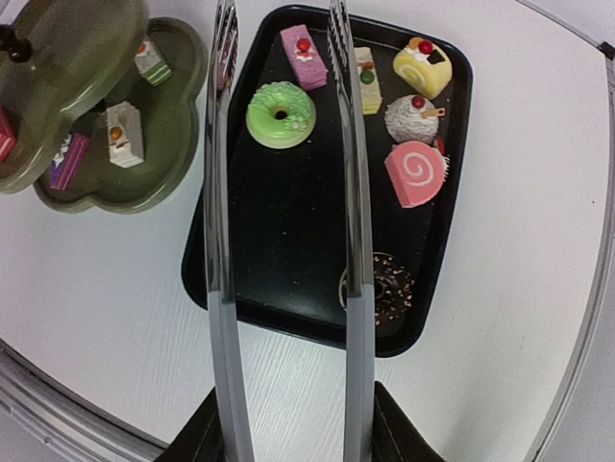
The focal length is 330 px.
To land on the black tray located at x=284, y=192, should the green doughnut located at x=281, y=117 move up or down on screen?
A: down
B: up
A: down

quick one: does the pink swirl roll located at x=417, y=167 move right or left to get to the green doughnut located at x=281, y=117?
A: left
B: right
A: left

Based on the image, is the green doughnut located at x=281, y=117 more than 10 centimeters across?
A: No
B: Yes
A: No

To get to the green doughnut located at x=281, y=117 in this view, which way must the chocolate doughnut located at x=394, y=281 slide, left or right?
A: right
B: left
B: left

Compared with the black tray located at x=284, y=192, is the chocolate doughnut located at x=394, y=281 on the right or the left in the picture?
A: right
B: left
A: right

